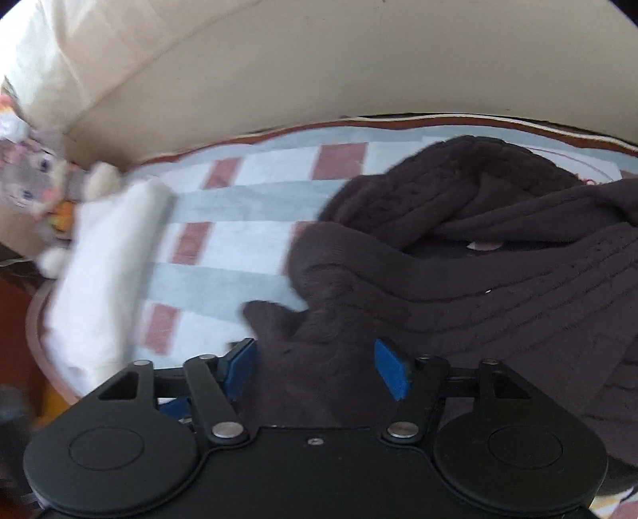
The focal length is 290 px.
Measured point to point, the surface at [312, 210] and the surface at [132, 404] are 28.9 cm apart.
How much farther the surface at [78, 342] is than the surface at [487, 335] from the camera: 14.7 cm.
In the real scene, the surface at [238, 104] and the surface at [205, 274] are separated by 26.3 cm, point to point.
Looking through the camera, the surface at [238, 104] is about 39.7 cm away.
